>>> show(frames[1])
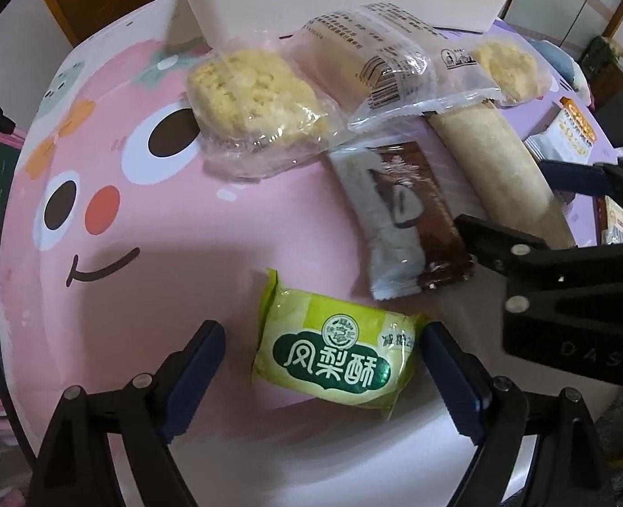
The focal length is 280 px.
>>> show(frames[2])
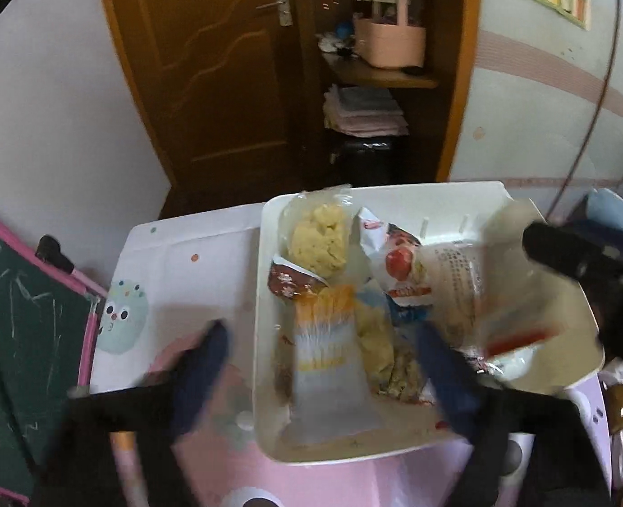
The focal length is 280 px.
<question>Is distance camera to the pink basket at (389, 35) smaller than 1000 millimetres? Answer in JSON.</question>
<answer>{"answer": true}</answer>
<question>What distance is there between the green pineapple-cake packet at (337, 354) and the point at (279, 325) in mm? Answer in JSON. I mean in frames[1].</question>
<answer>{"answer_mm": 24}</answer>
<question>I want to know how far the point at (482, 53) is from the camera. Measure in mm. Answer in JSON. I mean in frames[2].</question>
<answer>{"answer_mm": 485}</answer>
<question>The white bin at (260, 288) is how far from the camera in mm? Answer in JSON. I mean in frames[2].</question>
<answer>{"answer_mm": 220}</answer>
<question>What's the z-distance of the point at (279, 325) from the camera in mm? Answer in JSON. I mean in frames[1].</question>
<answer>{"answer_mm": 101}</answer>
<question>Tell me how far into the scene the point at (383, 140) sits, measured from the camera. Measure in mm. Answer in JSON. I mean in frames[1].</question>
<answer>{"answer_mm": 143}</answer>
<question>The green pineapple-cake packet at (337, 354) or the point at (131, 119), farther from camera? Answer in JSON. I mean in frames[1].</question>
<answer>{"answer": "point at (131, 119)"}</answer>
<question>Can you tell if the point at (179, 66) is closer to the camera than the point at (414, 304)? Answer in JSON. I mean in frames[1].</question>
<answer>{"answer": false}</answer>
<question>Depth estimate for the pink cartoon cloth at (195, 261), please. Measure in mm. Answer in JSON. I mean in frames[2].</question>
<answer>{"answer_mm": 354}</answer>
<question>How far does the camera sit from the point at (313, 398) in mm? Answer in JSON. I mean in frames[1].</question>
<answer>{"answer_mm": 109}</answer>
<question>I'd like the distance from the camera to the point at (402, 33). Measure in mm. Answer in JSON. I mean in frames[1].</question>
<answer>{"answer_mm": 111}</answer>
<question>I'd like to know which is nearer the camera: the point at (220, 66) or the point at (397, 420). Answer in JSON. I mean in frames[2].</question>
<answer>{"answer": "point at (397, 420)"}</answer>
